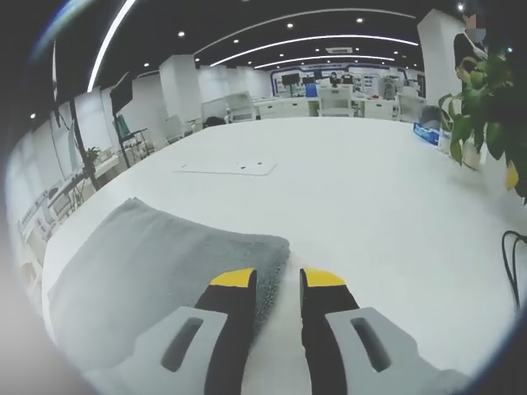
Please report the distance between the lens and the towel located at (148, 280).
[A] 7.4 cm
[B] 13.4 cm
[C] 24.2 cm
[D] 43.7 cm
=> B
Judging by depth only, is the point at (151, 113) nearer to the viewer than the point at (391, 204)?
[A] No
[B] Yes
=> A
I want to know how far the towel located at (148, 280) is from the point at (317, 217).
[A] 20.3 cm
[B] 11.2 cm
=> A
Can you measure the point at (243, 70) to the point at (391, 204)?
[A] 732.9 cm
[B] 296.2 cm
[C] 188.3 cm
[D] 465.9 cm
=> A
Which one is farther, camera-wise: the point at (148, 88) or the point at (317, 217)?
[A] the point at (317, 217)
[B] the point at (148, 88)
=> B
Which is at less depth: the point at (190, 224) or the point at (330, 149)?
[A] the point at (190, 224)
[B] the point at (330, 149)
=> A
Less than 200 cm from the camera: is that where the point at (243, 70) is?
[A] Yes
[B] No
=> B
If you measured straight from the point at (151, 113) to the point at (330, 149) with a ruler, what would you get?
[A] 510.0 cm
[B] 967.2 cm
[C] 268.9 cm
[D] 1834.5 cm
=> A
